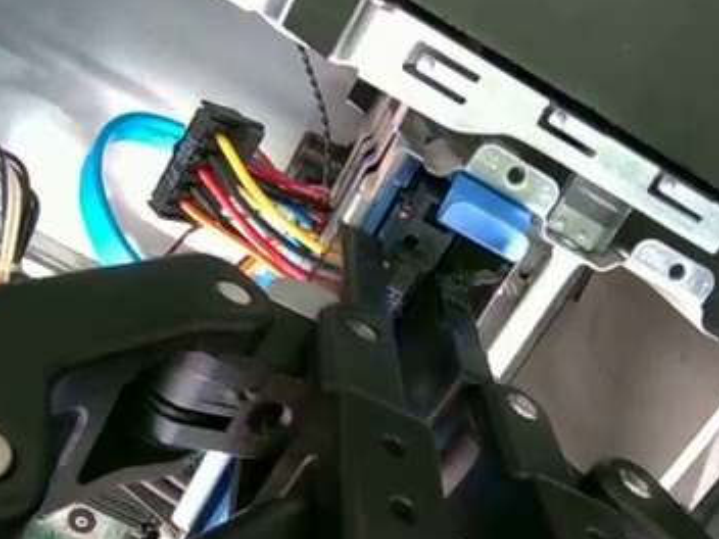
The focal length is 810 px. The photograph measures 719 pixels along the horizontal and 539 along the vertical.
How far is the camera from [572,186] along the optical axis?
152 mm

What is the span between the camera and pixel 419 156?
153 mm

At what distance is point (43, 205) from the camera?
12.28 inches

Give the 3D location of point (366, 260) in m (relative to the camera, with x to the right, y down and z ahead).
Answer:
(0.001, -0.001, 0.143)

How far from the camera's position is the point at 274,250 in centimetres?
15.7

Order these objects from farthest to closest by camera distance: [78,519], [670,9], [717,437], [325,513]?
[78,519] > [717,437] > [670,9] > [325,513]

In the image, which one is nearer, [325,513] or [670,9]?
[325,513]

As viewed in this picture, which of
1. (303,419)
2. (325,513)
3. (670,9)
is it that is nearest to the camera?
(325,513)

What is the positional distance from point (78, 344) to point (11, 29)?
0.25 meters

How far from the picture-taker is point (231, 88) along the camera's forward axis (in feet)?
0.98

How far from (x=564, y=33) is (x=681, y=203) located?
3.6 centimetres

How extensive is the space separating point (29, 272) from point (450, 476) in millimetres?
247

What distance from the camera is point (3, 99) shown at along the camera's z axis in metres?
0.30

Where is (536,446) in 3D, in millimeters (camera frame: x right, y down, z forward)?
(25, 25, 115)

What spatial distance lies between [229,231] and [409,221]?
0.04 meters

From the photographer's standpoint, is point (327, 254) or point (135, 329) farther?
point (327, 254)

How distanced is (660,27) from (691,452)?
7.9 centimetres

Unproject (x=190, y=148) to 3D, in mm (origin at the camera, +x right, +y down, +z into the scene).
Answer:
(-32, -23, 154)

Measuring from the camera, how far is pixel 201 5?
0.954ft

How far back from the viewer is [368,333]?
0.381 feet

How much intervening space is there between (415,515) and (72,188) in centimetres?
26.3

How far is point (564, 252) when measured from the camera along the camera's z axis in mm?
154
